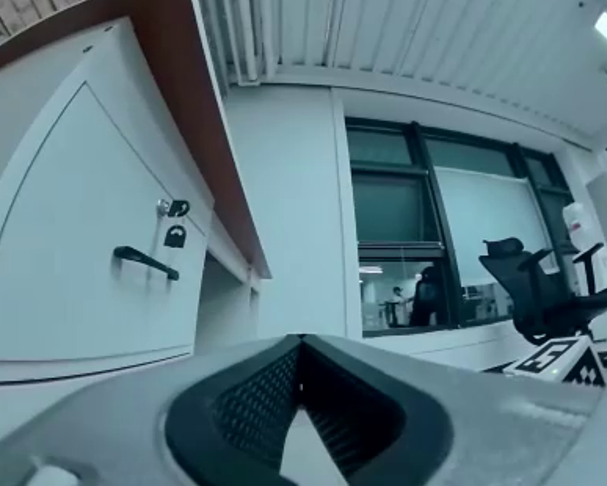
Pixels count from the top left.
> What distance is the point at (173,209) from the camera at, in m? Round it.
Approximately 0.24 meters.
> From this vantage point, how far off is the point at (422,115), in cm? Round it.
It's about 234 centimeters away.
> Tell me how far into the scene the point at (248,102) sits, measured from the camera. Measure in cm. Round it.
Somewhere near 202 centimeters.
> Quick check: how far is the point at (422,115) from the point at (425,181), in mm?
My estimate is 874 millimeters.
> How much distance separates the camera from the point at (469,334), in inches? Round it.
Depth: 58 inches.
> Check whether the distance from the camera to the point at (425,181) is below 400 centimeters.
yes
